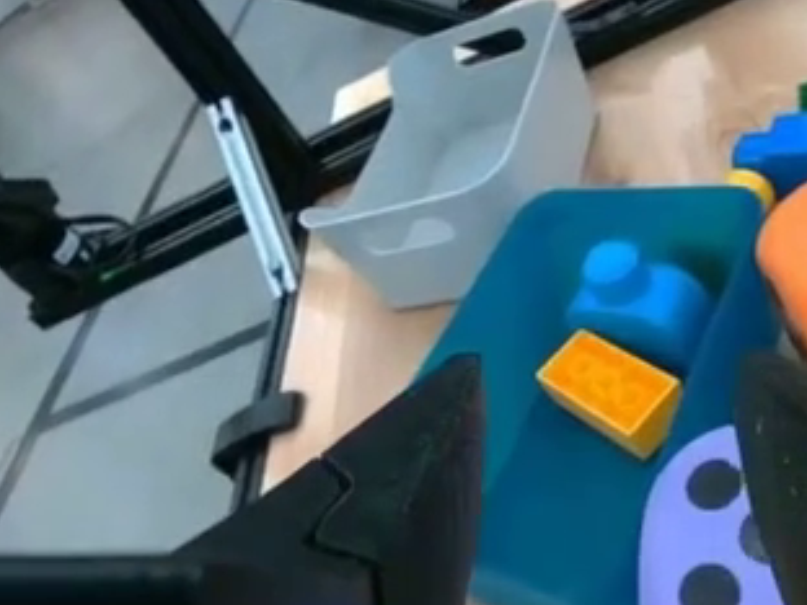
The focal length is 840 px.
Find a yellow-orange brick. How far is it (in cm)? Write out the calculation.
Location: (606, 386)
Edges: (588, 426), (631, 355)
Span in the image = √((631 − 588)² + (426 − 355)²) = 83 px
Actual span ≈ 3.5 cm
Distance = focal length × actual span / span in the image = 840 × 3.5 / 83 = 35.4 cm
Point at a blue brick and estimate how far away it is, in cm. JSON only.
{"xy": [632, 288], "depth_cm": 35.3}
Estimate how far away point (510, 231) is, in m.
0.40
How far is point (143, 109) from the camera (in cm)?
377.0
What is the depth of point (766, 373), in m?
0.10
